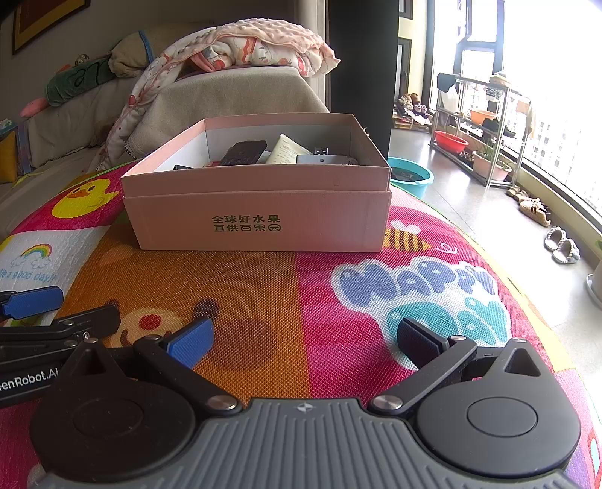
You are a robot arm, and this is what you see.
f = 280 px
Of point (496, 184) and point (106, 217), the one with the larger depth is point (496, 184).
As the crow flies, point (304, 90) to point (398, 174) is 119.4 cm.
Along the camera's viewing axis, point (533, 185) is 148.1 cm out.
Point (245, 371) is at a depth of 13.4 cm.
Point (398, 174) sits 144.9 cm from the camera.
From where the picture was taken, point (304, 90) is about 39.0 cm away.
